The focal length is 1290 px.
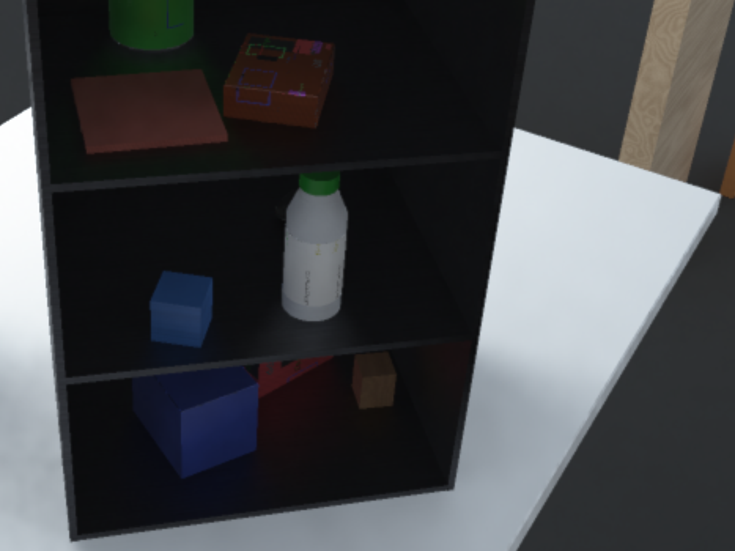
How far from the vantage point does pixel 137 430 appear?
3.730 feet

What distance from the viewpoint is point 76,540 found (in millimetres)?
1039

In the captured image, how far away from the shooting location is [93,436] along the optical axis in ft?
3.69

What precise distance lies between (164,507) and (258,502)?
7.8 centimetres

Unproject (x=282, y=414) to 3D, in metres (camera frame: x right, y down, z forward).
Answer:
(-0.077, 0.126, 1.168)

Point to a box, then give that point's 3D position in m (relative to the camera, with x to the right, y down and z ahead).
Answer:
(279,81), at (-0.063, -0.139, 0.917)

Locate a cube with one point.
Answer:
(181, 309)

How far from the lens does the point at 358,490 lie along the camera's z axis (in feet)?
3.61

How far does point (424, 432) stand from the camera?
116.5 cm

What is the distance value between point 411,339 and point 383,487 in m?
0.17

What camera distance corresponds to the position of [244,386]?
1.08 meters

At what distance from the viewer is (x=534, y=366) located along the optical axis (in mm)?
1261

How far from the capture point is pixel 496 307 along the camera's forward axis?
1330mm

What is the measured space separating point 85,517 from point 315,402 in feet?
0.79

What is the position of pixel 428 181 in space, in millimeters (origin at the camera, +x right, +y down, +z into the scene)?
(52, -79, 1085)
